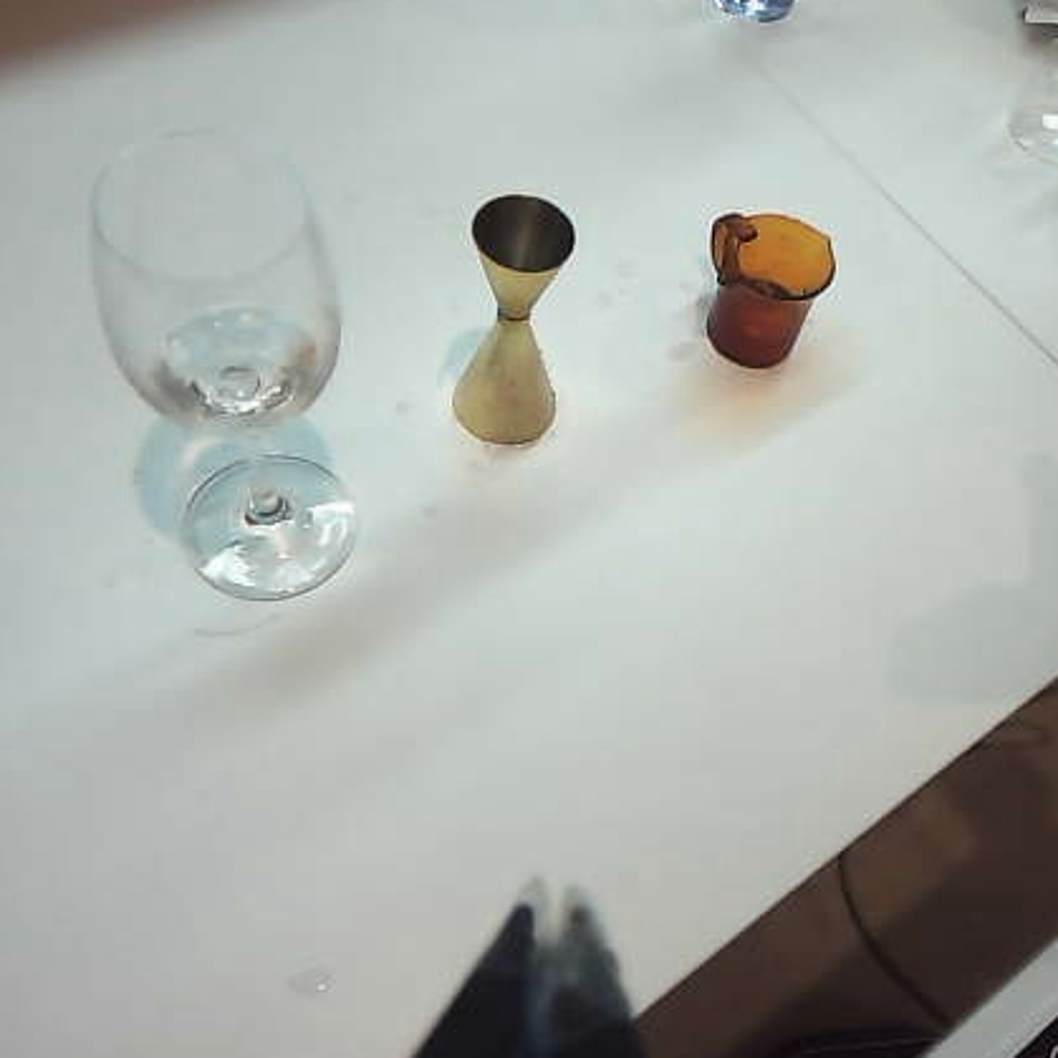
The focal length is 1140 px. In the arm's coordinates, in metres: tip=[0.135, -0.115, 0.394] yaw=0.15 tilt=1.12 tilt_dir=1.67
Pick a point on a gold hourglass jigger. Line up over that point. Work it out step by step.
Gold hourglass jigger: pixel (513, 324)
Where the gripper would land: below the picture
Gap right in the picture: about -0.031 m
Gap up in the picture: about 0.337 m
Picture right, in the arm's axes = (cos(yaw), sin(yaw)) = (cos(0.15), sin(0.15)) = (0.989, 0.149)
Picture up, in the arm's axes = (-sin(yaw), cos(yaw)) = (-0.149, 0.989)
Move = gap right * picture right + gap up * picture up = -0.031 * (0.989, 0.149) + 0.337 * (-0.149, 0.989) = (-0.081, 0.329) m
Target = tip + move = (0.135, -0.115) + (-0.081, 0.329) = (0.054, 0.214) m
Length of the move = sqrt((-0.081)^2 + 0.329^2) = 0.339 m
Already lined up (within 0.02 m)? 0.339 >= 0.02, so no
